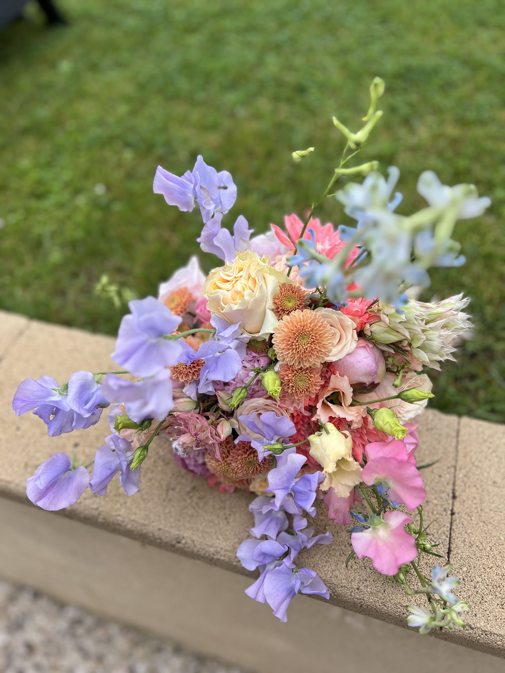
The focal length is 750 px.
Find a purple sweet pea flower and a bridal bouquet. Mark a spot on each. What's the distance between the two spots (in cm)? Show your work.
Purple sweet pea flower: pixel (59, 404), depth ≈ 53.0 cm
Bridal bouquet: pixel (287, 376), depth ≈ 53.7 cm
Gap in the image plane ≈ 16.3 cm
Depth gap = 53.7 - 53.0 = 0.7 cm
Distance = sqrt(gap in the image plane^2 + depth gap^2) = sqrt(16.3^2 + 0.7^2) = 16.3 cm
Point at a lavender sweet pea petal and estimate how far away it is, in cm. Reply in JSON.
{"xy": [147, 338], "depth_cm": 44.7}
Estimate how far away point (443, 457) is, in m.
0.703
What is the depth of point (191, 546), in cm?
65.3
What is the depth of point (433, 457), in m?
0.703
